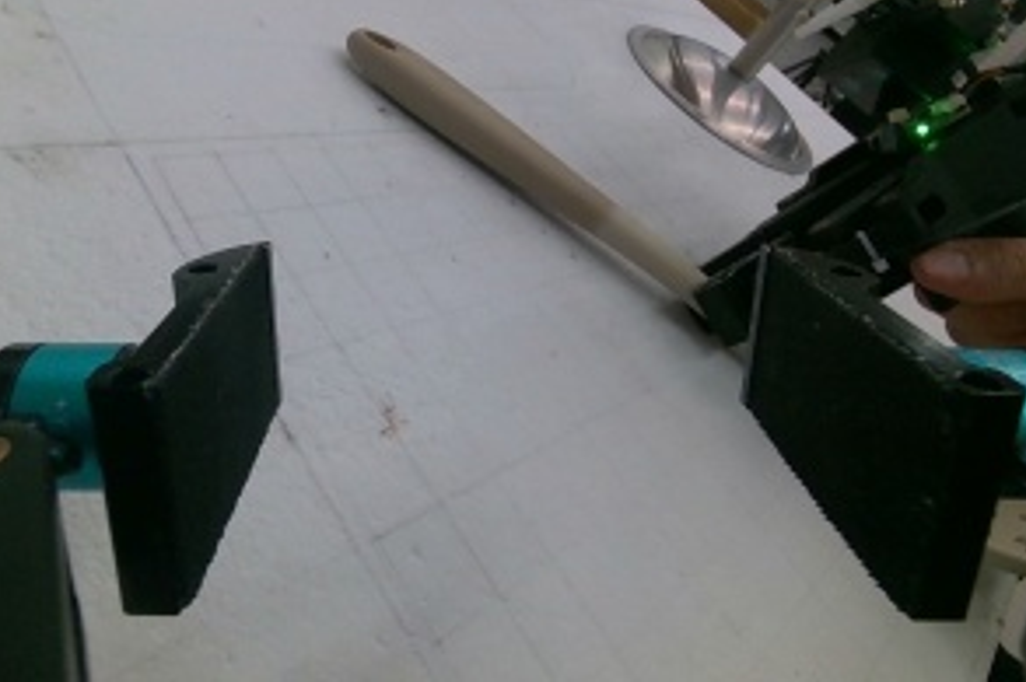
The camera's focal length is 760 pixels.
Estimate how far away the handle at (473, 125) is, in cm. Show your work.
True size ≈ 16.1 cm
Edges: (349, 35), (694, 286)
Size in pixels = √((694 − 349)² + (286 − 35)²) = 427 px
Distance = focal length × true size / size in pixels = 760 × 16.1 / 427 = 28.7 cm
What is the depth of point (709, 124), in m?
0.45
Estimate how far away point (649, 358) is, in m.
0.26
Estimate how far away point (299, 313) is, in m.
0.19
